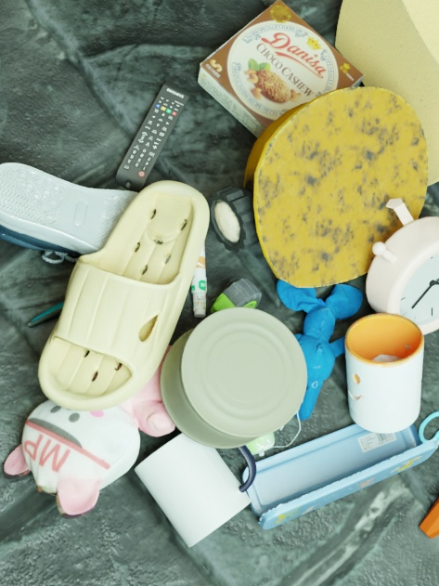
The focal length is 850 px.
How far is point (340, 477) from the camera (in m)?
0.877
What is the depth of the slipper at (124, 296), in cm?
83.0
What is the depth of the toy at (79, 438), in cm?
86.7
